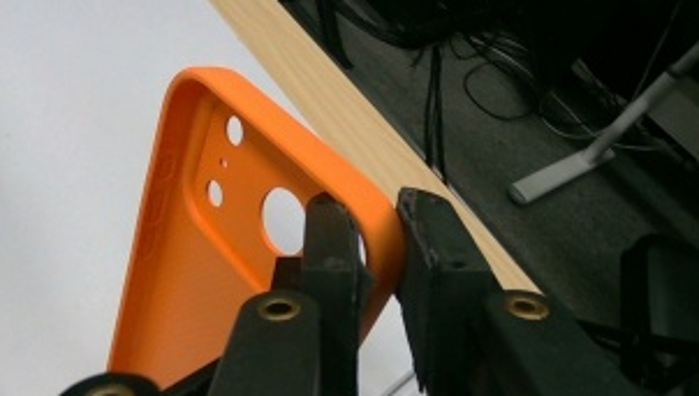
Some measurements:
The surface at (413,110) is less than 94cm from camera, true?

No

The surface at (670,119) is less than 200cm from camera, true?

Yes

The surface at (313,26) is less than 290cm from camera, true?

Yes

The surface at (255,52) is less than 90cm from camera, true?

Yes

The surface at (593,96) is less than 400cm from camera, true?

Yes

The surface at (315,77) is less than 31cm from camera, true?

No

